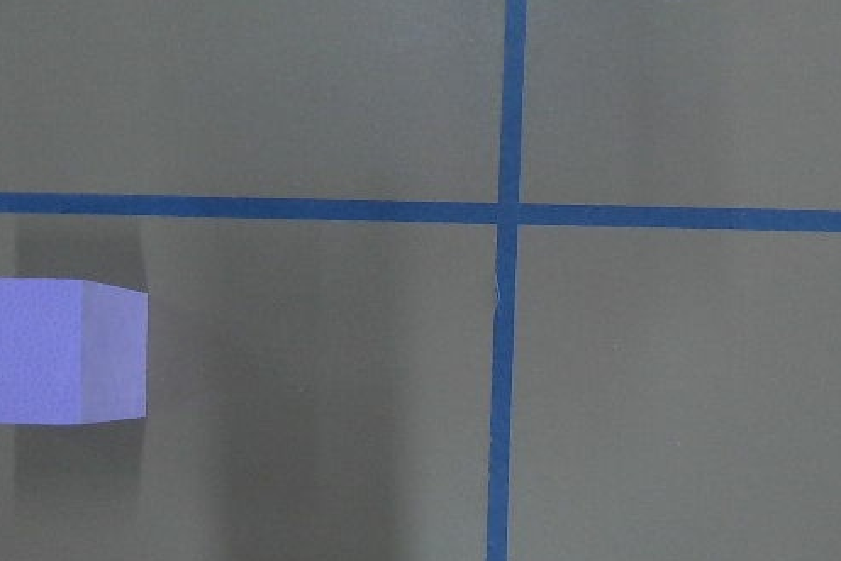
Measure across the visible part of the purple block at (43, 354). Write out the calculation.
True span ≈ 6.0 cm
Opposite edges: (43, 278), (43, 424)
Apparent span = 424 - 278 = 146 px
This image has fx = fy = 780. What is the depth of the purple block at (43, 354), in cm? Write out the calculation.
Depth = focal length × true span / apparent span = 780 × 6.0 / 146 = 32.1 cm
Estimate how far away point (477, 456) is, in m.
0.380
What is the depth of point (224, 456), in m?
0.384
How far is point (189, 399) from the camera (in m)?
0.384
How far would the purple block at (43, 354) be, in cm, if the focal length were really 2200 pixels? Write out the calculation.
Depth = focal length × true span / apparent span = 2200 × 6.0 / 146 = 90.4 cm
